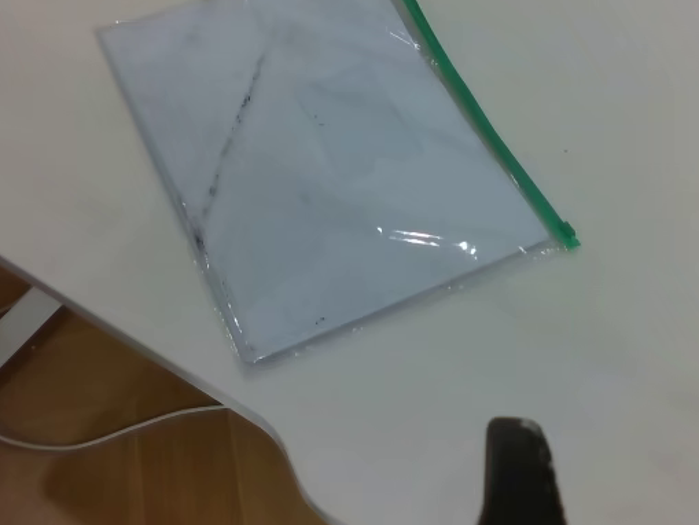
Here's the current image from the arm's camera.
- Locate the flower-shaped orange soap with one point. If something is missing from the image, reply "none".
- none
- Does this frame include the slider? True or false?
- true
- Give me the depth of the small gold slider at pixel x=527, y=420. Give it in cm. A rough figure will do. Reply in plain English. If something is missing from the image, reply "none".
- none
